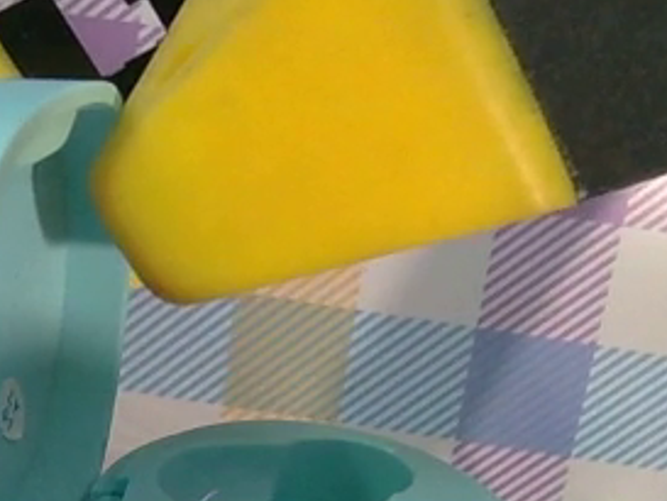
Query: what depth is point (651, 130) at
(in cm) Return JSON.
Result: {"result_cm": 9.2}
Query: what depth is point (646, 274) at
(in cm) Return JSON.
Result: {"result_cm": 68.7}
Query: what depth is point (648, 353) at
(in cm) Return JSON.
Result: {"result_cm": 69.7}
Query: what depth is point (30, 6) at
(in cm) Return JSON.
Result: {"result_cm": 18.1}
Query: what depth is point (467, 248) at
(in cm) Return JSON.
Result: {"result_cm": 68.4}
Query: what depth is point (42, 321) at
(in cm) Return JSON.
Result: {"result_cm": 8.7}
